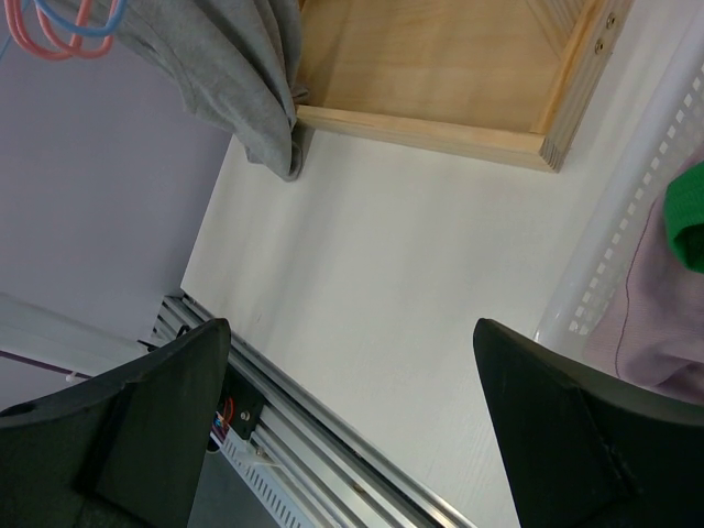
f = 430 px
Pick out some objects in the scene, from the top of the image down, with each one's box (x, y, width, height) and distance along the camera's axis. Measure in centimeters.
- wooden tray: [298, 0, 334, 170]; 44.8 cm
- gray cloth: [117, 0, 188, 180]; 54.4 cm
- white plastic basket: [535, 7, 169, 353]; 25.6 cm
- mauve cloth: [584, 193, 120, 211]; 24.4 cm

